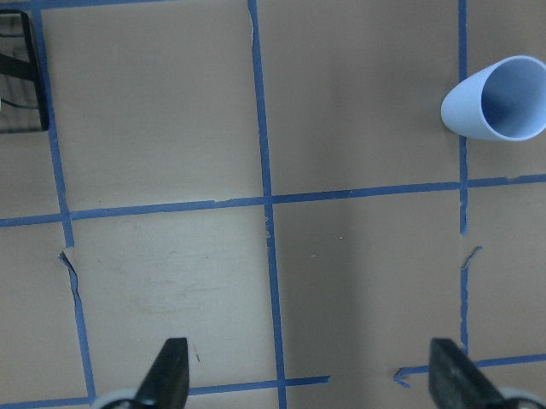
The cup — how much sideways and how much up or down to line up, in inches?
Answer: 9.3 right; 5.5 up
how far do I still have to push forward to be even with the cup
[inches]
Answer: 12.1
